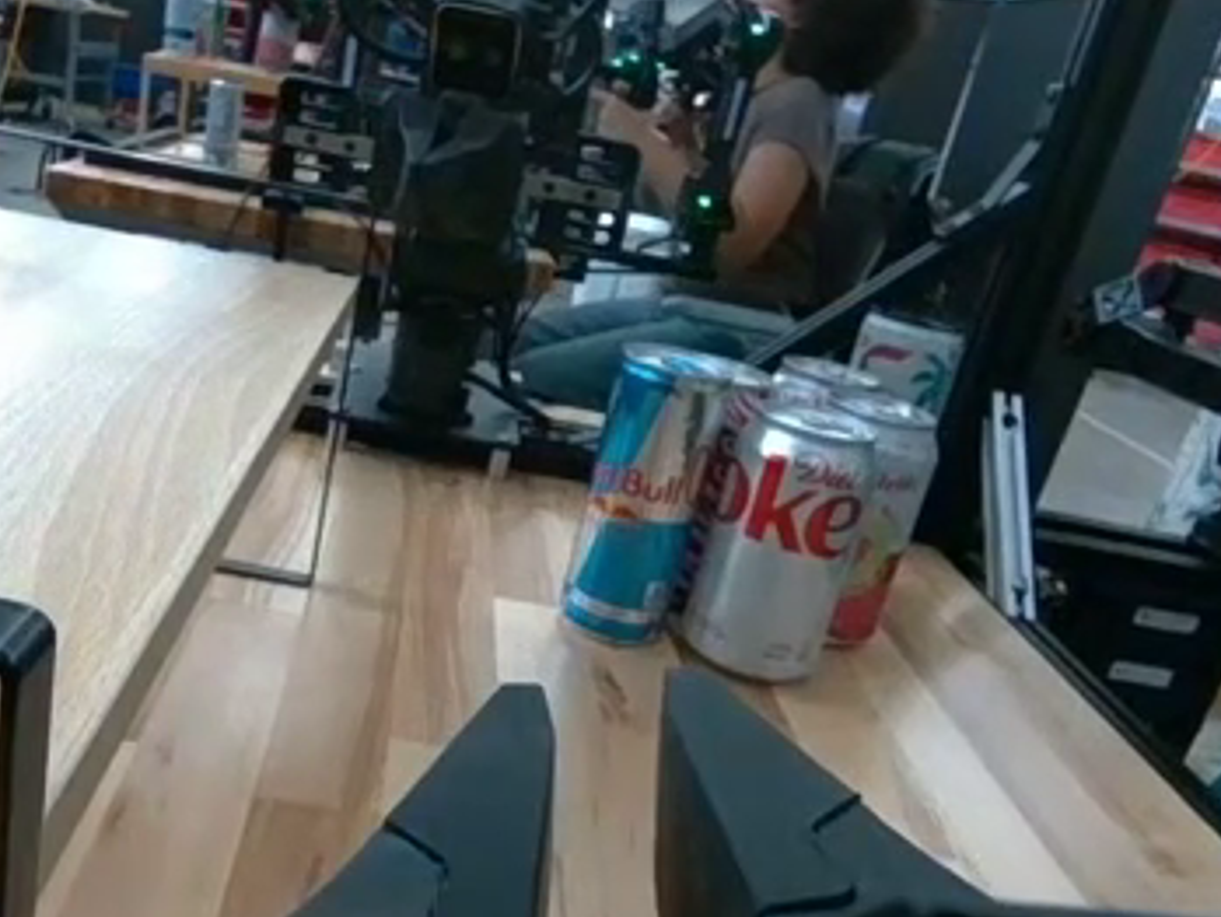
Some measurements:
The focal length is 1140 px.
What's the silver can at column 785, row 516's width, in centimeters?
6.5 centimeters
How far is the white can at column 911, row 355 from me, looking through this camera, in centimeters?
Depth: 64.0 centimeters.
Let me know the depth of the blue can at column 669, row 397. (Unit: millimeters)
Its depth is about 505 millimeters.
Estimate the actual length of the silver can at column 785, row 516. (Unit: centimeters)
Looks like 12.5 centimeters.
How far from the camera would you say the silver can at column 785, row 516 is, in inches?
The camera is 19.8 inches from the silver can at column 785, row 516.
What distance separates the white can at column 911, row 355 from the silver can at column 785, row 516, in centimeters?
Just about 20.2 centimeters.
